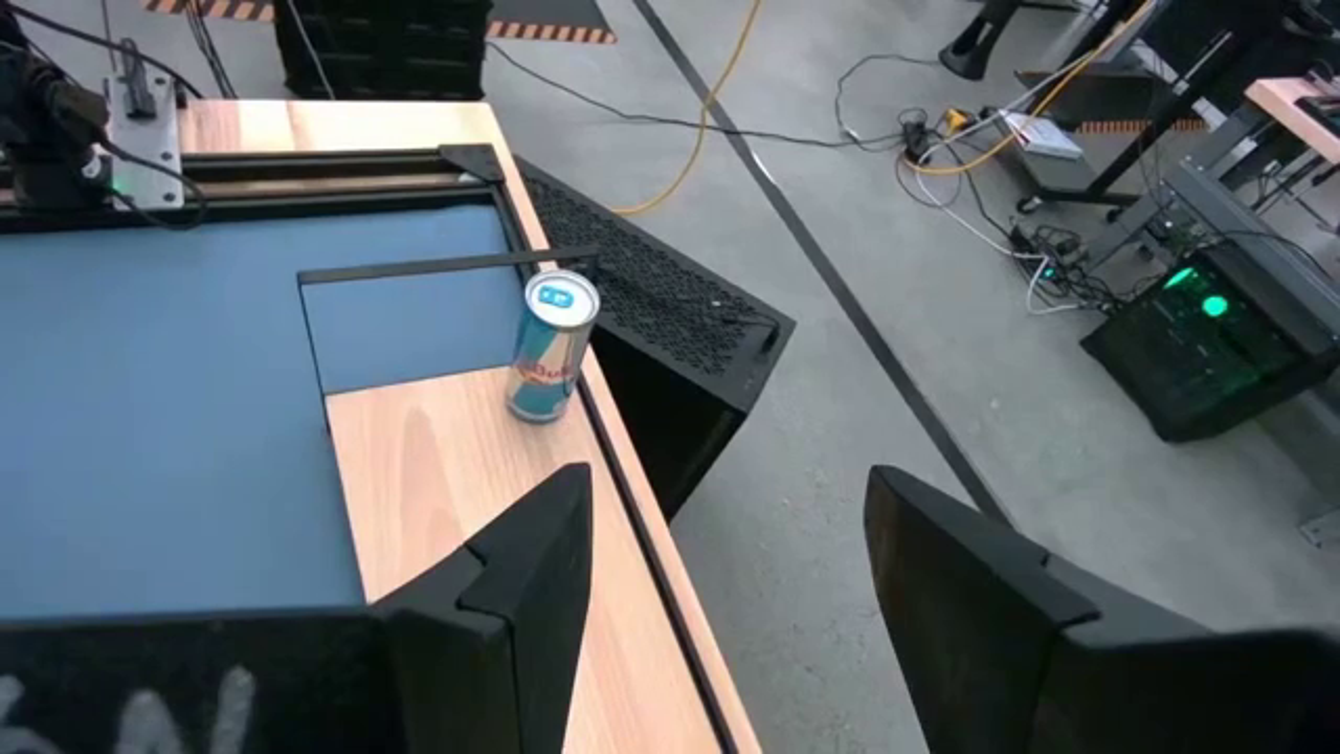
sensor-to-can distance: 0.47 meters
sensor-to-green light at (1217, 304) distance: 2.12 meters
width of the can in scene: 0.05 meters
